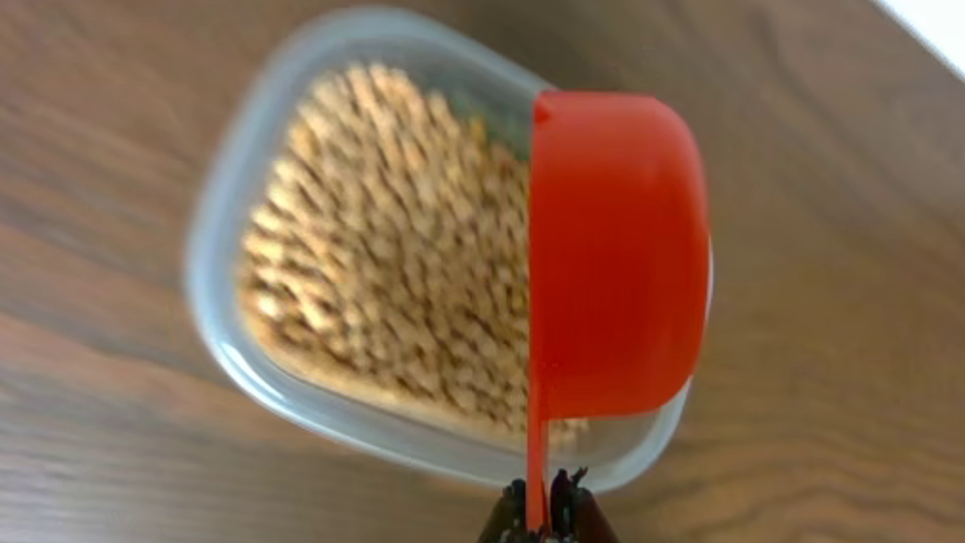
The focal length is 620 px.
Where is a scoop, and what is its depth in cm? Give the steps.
Position in the image: (620, 234)
Edge pixels: (530, 311), (706, 313)
Span in the image = √((706 − 530)² + (313 − 311)²) = 176 px
Real span ≈ 2.8 cm
Depth = focal length × real span / span in the image = 620 × 2.8 / 176 = 9.9 cm
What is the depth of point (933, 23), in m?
0.411
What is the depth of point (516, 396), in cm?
22.7
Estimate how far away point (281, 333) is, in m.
0.169
